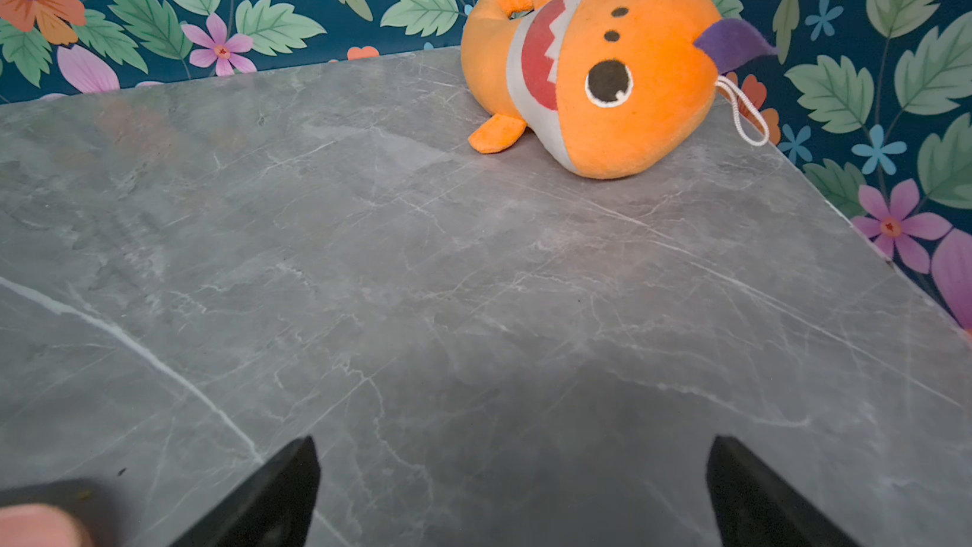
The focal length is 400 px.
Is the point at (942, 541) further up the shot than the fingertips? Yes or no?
No.
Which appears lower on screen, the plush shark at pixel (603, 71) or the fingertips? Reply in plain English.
In the picture, the fingertips appear lower than the plush shark at pixel (603, 71).
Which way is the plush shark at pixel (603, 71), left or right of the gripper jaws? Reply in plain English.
Relative to my fingers, the plush shark at pixel (603, 71) is on my right.
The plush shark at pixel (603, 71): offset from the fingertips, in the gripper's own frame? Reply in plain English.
The hand-frame displacement from the fingertips to the plush shark at pixel (603, 71) is 5.2 cm to the right, 6.5 cm up and 15.8 cm forward.
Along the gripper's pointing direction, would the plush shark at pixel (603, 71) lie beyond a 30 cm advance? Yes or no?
No.
